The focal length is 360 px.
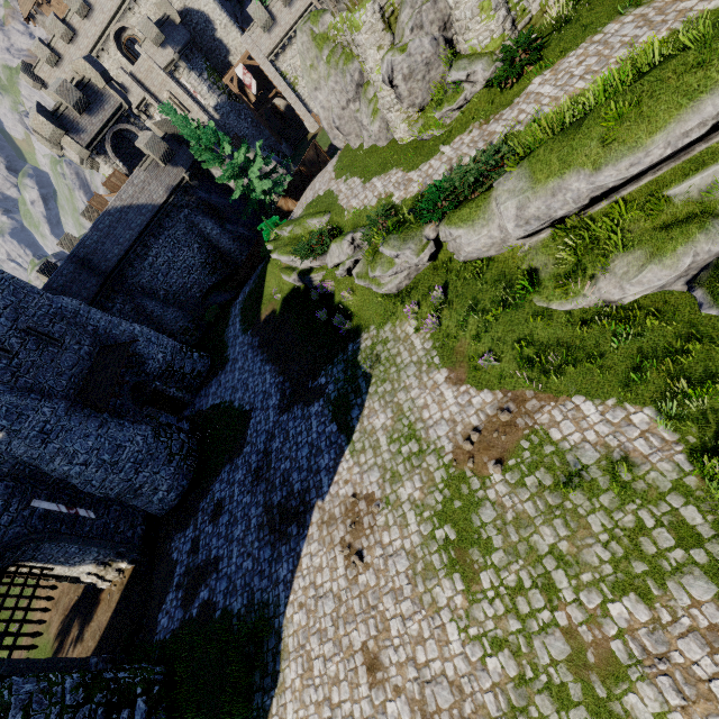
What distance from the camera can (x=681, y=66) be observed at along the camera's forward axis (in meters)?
7.21

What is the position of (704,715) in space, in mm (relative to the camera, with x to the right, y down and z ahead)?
(5435, 5594, 5656)

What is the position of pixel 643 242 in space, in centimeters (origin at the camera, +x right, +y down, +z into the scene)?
(684, -283, 867)

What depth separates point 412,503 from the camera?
10.6 m

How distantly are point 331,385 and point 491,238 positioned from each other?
27.9ft

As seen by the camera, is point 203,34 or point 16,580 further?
point 203,34

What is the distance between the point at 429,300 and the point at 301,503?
909cm

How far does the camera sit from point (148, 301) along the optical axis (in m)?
29.5

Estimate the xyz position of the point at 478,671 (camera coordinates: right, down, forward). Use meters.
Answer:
(2.54, 6.68, 7.70)

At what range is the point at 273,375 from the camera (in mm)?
20000

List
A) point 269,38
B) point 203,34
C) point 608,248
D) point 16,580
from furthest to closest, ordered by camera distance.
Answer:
point 203,34 > point 269,38 > point 16,580 > point 608,248

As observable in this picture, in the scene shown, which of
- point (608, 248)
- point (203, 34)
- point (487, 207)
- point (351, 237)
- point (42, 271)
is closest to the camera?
point (608, 248)

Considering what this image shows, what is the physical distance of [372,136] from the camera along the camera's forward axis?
19422 mm

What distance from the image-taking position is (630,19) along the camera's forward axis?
1043cm

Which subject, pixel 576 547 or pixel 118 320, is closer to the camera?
pixel 576 547

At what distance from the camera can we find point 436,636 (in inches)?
335

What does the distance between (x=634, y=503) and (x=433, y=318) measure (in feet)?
26.2

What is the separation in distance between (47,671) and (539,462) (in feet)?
67.1

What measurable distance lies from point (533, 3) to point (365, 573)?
2064 centimetres

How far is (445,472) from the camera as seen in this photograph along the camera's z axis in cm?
1040

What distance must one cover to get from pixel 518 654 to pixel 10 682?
15627 mm

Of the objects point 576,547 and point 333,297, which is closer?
point 576,547

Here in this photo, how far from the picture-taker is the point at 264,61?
37844 millimetres
